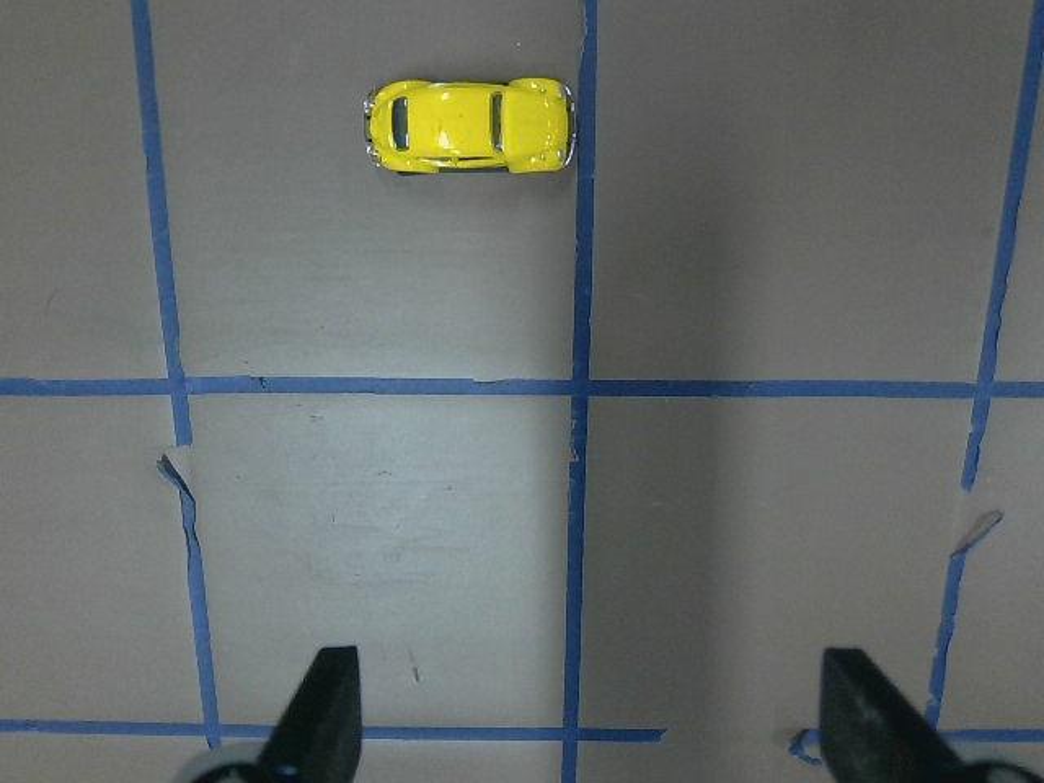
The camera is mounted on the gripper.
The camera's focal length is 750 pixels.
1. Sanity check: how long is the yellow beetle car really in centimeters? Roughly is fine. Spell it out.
Eleven centimetres.
